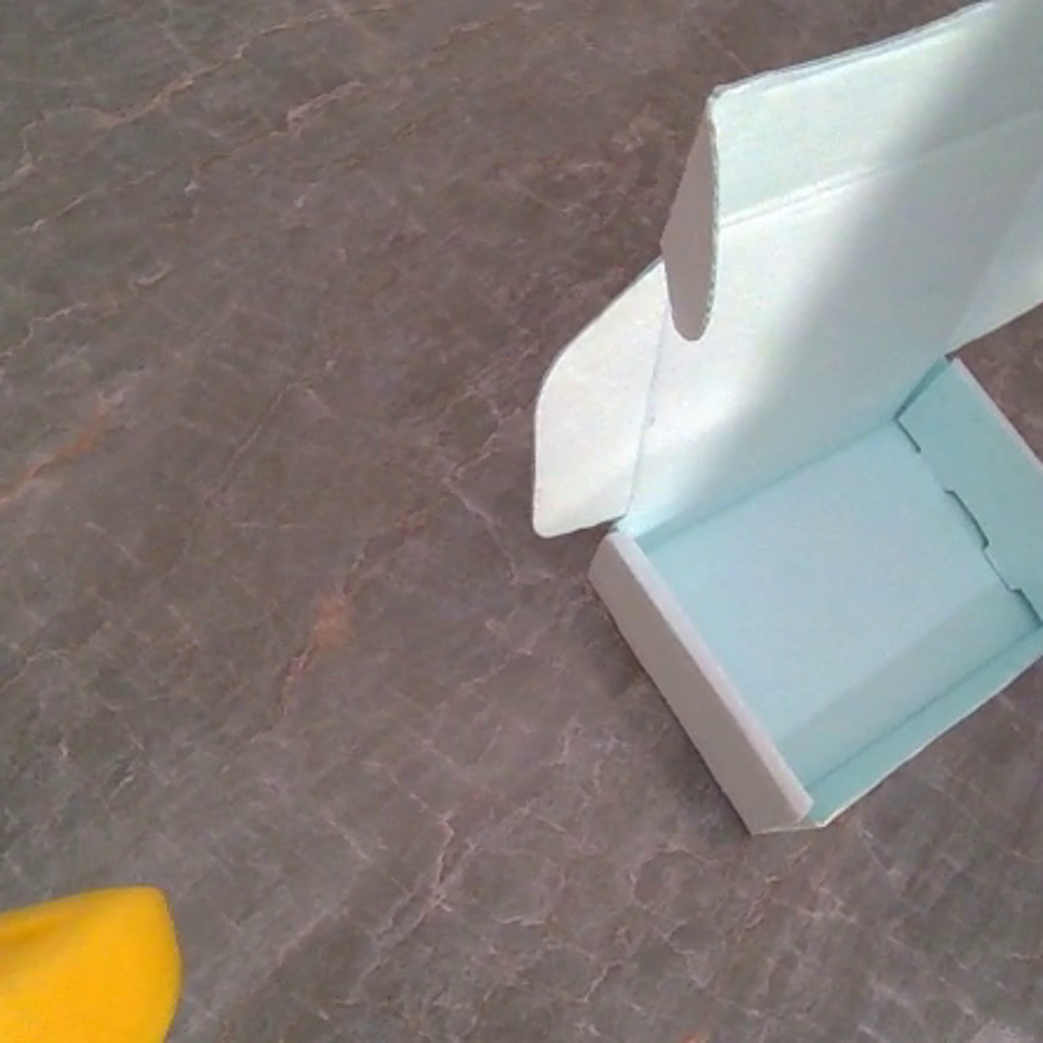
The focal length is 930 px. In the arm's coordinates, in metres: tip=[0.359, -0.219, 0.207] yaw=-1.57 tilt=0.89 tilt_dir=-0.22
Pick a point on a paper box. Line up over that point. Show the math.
Paper box: pixel (842, 553)
Spot straight below the gripper: (462, 946)
Error right in the picture ≈ 0.130 m
Error up in the picture ≈ 0.134 m
Picture right, in the arm's axes = (cos(yaw), sin(yaw)) = (cos(-1.57), sin(-1.57)) = (0.001, -1.000)
Picture up, in the arm's axes = (-sin(yaw), cos(yaw)) = (1.000, 0.001)
Move = error right × picture right + error up × picture up = 0.130 × (0.001, -1.000) + 0.134 × (1.000, 0.001) = (0.134, -0.130) m
New position = tip + move = (0.359, -0.219) + (0.134, -0.130) = (0.493, -0.349) m
Distance to move = √(0.134² + (-0.130)²) = 0.187 m
Already lined up (within 0.02 m)? 0.187 ≥ 0.02, so no
